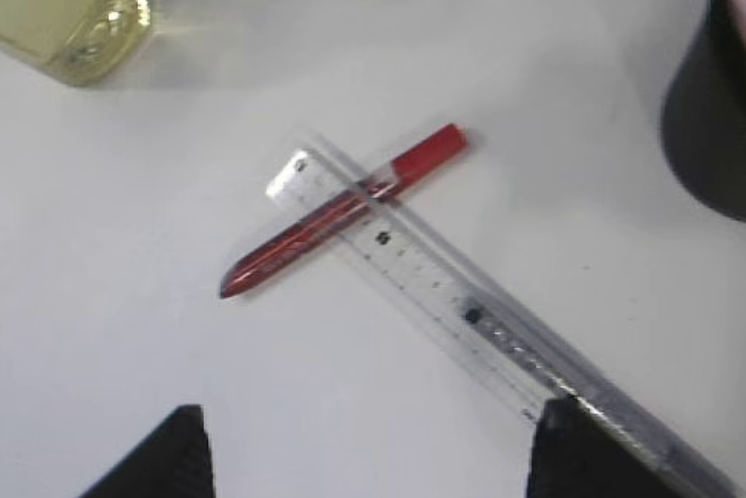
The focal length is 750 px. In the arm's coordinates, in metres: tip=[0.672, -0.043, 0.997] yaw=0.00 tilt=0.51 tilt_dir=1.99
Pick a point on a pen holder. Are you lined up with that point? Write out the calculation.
Pen holder: pixel (729, 149)
Going straight down, the gripper lands at: (462, 339)
Gap right in the image ≈ 0.089 m
Gap up in the image ≈ 0.065 m
Image right, in the arm's axes = (cos(yaw), sin(yaw)) = (cos(0.00), sin(0.00)) = (1.000, 0.000)
Image up, in the arm's axes = (-sin(yaw), cos(yaw)) = (0.000, 1.000)
Move = gap right × image right + gap up × image up = 0.089 × (1.000, 0.000) + 0.065 × (0.000, 1.000) = (0.089, 0.065) m
New position = tip + move = (0.672, -0.043) + (0.089, 0.065) = (0.761, 0.022) m
Distance to move = √(0.089² + 0.065²) = 0.110 m
Lined up (within 0.02 m)? 0.110 ≥ 0.02, so no
